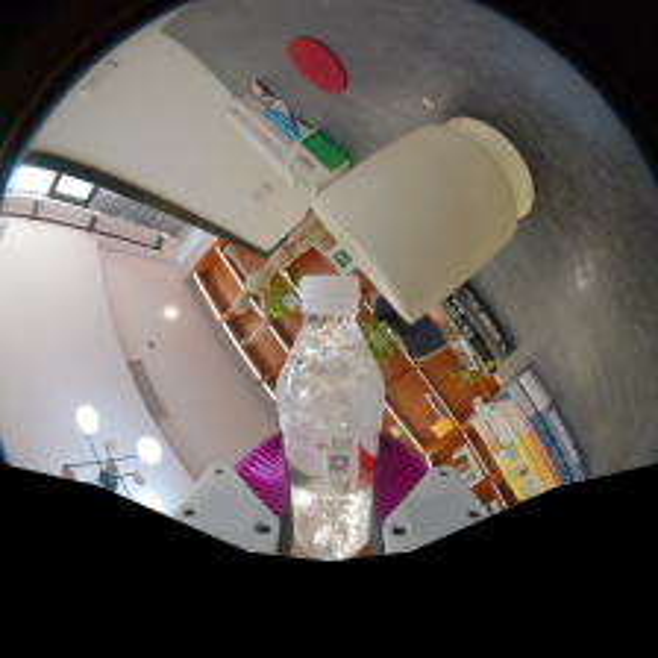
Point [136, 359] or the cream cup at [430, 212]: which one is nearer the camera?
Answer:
the cream cup at [430, 212]
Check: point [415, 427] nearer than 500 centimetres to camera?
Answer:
yes
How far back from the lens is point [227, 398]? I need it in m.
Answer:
approx. 2.18 metres
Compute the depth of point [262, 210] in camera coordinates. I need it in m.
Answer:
approx. 1.04 metres
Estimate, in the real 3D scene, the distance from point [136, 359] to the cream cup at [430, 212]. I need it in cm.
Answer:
approx. 210 centimetres
